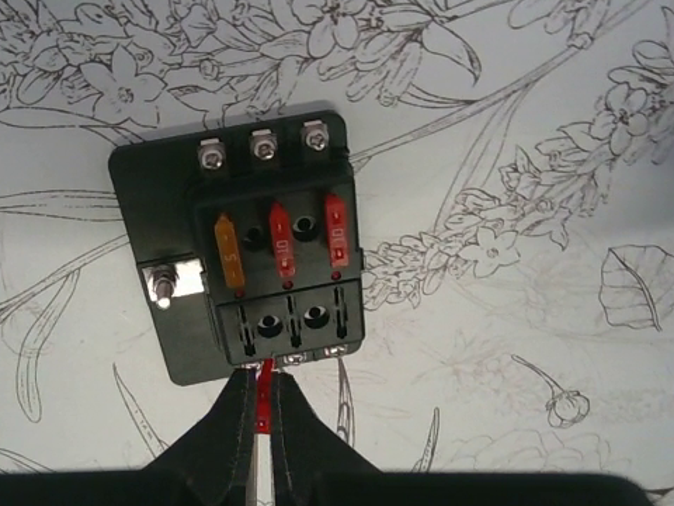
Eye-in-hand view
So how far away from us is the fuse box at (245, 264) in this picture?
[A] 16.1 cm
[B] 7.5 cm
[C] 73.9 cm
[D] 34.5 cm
A
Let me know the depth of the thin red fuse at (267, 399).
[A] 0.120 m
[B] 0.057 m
A
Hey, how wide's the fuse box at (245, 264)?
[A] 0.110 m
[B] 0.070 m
B
